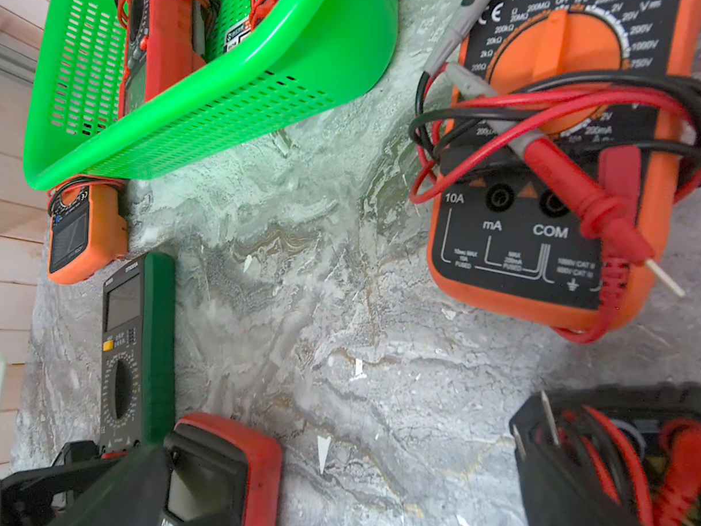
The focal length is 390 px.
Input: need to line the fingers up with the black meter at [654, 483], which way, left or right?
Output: right
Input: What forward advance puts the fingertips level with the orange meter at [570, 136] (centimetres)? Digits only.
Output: 7.3
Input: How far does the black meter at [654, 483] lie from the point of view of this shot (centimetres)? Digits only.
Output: 10.9
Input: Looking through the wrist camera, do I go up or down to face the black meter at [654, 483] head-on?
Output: down
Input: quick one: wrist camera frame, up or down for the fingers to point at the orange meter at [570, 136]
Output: up
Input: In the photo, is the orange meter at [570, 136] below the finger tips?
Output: no
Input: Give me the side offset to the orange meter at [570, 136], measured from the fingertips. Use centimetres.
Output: right: 7.6
